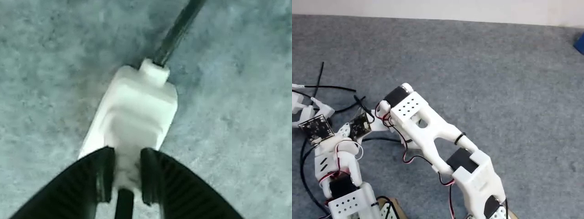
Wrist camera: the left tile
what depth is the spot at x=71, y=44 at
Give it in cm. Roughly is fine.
13 centimeters

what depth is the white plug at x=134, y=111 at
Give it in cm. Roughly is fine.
12 centimeters

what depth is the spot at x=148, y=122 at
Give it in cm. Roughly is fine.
12 centimeters

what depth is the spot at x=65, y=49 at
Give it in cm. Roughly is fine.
13 centimeters

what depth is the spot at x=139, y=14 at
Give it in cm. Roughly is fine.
12 centimeters

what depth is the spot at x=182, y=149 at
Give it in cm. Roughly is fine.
14 centimeters

